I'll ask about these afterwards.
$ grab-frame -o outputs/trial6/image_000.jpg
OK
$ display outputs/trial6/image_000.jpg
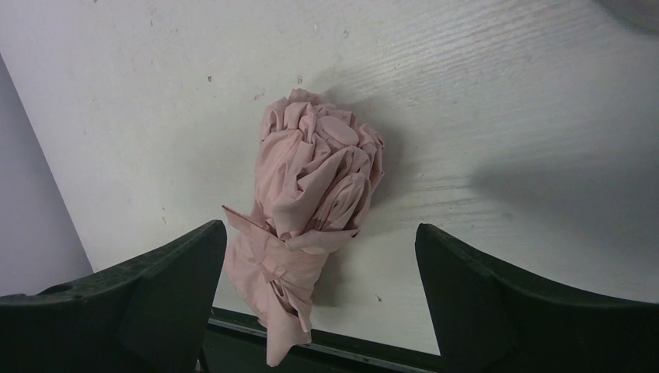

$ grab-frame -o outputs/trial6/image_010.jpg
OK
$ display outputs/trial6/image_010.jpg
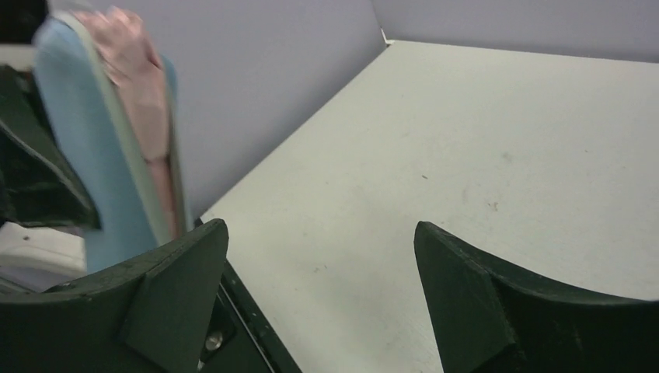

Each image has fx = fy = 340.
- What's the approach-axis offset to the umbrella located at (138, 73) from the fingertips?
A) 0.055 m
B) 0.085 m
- A)
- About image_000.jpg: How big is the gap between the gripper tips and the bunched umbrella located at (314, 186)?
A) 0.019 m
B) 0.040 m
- A)
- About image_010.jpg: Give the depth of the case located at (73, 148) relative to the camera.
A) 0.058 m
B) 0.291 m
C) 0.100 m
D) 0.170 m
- D)
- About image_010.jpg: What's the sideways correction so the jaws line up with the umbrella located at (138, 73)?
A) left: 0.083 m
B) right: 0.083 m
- A)
